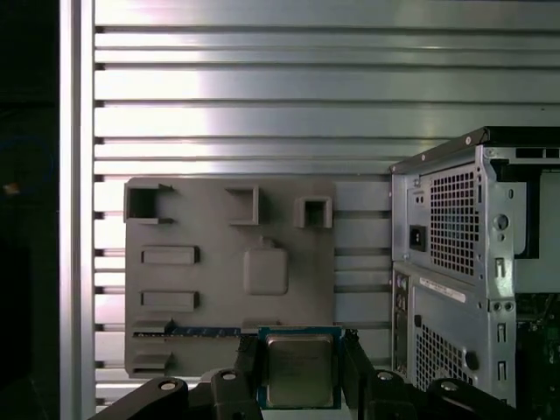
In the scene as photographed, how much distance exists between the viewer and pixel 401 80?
373 millimetres

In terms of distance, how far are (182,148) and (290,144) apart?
11.5 cm

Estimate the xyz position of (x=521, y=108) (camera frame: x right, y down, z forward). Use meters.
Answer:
(0.265, -0.116, 0.376)

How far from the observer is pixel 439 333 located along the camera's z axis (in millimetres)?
259

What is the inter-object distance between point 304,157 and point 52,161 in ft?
3.91

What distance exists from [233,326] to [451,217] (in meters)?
0.24

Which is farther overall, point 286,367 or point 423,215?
point 423,215

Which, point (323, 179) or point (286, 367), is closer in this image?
point (286, 367)

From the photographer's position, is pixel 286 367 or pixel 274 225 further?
pixel 274 225

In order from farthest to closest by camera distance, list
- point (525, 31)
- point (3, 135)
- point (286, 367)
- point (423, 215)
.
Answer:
1. point (3, 135)
2. point (525, 31)
3. point (423, 215)
4. point (286, 367)

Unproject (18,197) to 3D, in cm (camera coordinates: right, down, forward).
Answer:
(-92.4, -6.0, 120.8)

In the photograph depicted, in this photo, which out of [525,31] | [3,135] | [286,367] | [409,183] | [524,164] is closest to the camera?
[286,367]

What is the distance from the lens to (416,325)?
29.8 cm

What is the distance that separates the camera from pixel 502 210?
20.1cm

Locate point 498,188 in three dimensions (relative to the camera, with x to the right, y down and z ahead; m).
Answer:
(0.127, -0.015, 0.200)

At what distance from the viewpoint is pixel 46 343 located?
47.39 inches

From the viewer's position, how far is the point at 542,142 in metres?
0.20

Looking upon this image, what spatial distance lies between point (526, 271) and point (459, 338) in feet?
0.20

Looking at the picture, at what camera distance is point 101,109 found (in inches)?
14.44

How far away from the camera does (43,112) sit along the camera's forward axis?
1.21 metres

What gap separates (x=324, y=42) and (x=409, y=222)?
213mm

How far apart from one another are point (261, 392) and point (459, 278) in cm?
17.9

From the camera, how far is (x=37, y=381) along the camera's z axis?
1206 millimetres
